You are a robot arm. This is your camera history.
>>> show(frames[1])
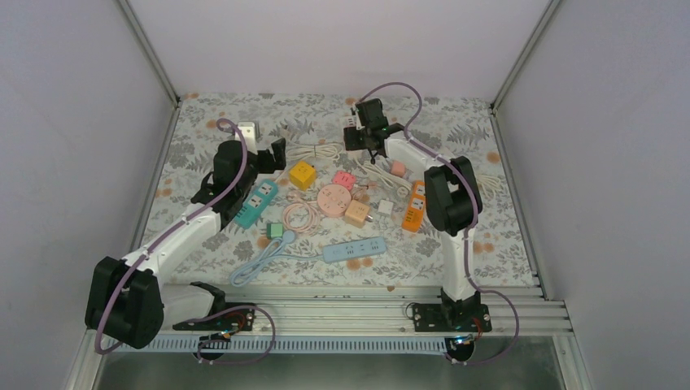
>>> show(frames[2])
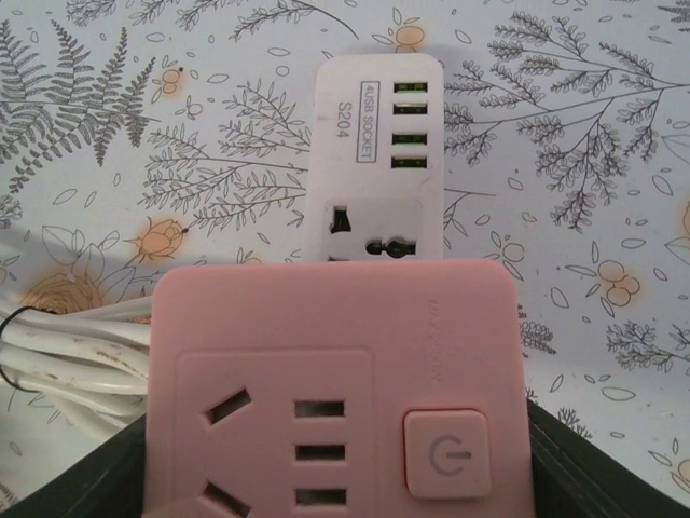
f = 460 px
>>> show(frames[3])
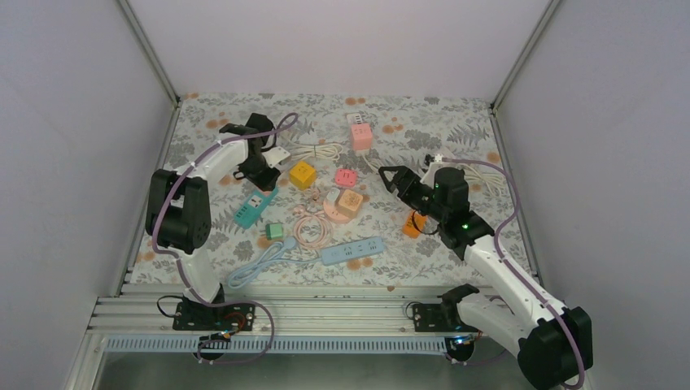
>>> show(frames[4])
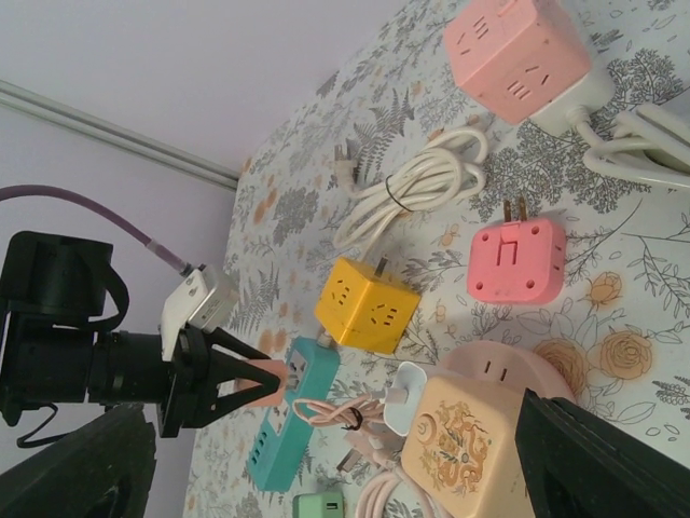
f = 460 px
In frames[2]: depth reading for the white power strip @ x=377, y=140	17.0 centimetres
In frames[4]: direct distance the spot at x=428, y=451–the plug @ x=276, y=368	22.0 centimetres
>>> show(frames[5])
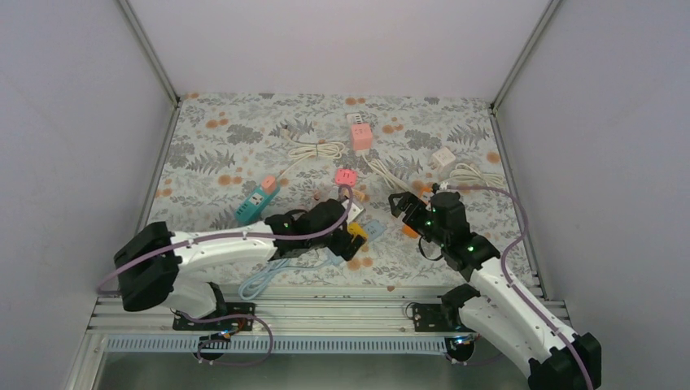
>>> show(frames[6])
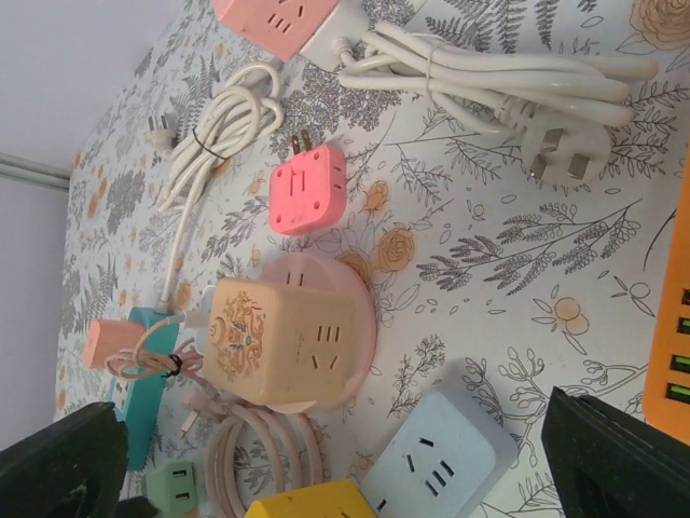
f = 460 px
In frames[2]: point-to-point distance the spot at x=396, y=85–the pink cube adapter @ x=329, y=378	13.7 centimetres
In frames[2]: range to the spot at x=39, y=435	18.3 centimetres
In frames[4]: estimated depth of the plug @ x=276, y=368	42.7 centimetres
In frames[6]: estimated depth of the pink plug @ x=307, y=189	32.0 centimetres
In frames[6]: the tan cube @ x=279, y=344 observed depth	21.2 centimetres
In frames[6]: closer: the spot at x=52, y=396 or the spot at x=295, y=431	The spot at x=295, y=431
